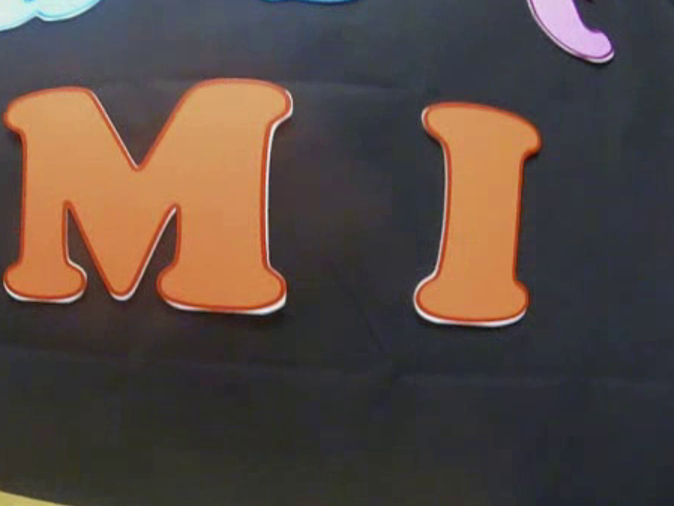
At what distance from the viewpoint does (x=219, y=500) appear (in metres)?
0.562

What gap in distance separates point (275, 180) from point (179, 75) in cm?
18.2

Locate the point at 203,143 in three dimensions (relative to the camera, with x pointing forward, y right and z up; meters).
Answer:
(0.511, -0.139, 0.140)

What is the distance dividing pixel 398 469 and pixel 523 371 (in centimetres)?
21.4

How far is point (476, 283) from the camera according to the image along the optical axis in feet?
1.816

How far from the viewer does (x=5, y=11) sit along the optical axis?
0.495 m

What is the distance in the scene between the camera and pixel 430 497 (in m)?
0.586

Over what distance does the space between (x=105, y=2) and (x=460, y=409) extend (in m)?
0.734

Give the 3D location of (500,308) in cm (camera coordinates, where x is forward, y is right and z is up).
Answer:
(55.9, 20.0, -6.6)

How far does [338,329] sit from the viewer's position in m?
0.541

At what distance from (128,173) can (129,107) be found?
9.2 centimetres

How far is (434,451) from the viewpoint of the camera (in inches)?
22.52

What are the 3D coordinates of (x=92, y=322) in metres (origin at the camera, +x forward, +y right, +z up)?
(0.514, -0.286, -0.089)

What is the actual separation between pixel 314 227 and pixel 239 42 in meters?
0.263

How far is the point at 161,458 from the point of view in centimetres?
54.5

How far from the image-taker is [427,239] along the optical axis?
54.5 cm

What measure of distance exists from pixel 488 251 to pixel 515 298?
0.072 meters

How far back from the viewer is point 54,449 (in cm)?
53.0
